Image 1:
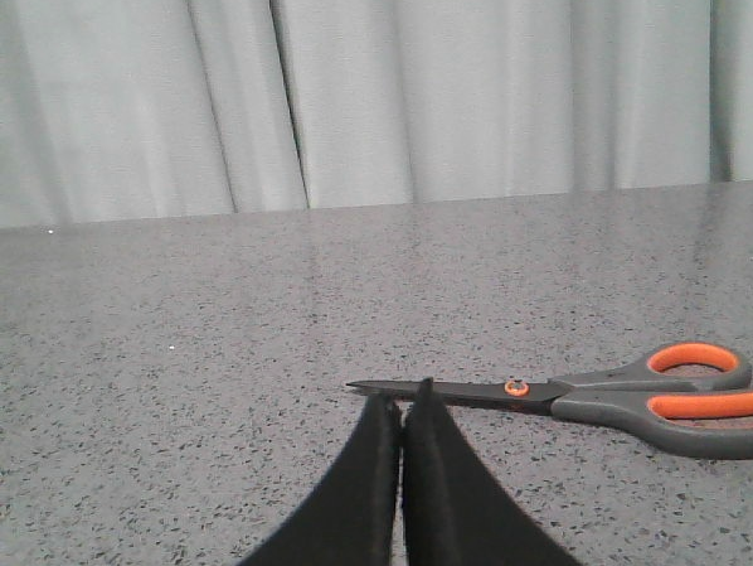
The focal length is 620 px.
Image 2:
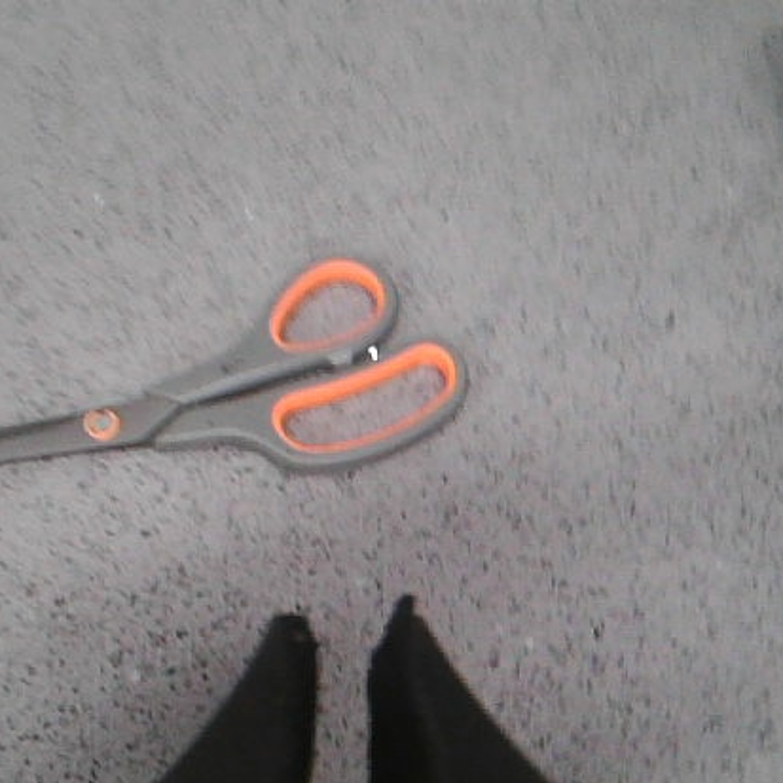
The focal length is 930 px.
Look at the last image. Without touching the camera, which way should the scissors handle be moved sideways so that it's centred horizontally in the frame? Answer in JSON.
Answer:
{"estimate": "right"}
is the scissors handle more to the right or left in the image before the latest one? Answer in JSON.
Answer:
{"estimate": "right"}
